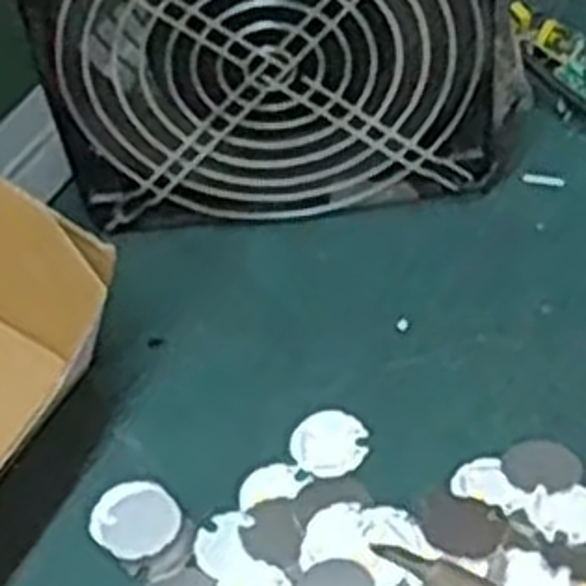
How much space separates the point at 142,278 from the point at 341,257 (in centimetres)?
7.2

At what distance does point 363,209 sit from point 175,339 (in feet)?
0.281

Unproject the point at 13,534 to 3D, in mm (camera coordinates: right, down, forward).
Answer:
(-86, 75, 398)

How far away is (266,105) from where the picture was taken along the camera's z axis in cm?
43.4

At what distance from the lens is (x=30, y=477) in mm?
409

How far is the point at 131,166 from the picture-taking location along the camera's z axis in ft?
1.499

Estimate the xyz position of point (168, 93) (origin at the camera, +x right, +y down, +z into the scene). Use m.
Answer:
(-0.042, -0.067, 0.435)

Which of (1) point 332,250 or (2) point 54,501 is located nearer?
(2) point 54,501

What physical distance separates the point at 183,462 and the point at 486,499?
99 mm

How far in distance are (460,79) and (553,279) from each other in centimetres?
7.8

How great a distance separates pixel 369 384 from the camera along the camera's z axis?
0.429 meters

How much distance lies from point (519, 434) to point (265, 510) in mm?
86

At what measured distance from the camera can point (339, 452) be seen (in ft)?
1.348

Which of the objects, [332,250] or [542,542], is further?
[332,250]

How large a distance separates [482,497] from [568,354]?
0.067m

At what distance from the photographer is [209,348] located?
44.5 centimetres

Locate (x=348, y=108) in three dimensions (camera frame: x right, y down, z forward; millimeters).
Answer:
(19, -62, 436)

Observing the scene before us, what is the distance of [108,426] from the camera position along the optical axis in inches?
16.75

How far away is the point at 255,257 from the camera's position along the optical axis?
46.8cm

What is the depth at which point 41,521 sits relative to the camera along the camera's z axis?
40.3 cm
